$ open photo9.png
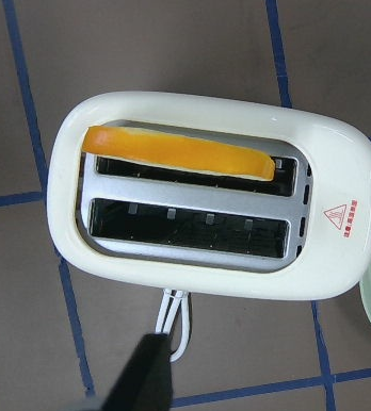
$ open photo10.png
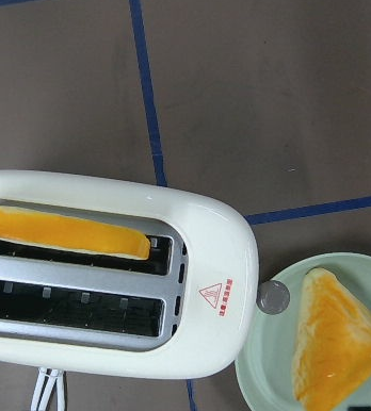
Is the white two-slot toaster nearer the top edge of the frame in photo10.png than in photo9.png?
no
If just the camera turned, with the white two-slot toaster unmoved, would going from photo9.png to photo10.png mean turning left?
no
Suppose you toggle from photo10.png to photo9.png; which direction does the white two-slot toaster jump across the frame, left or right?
right
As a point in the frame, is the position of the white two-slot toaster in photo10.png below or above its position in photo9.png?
below
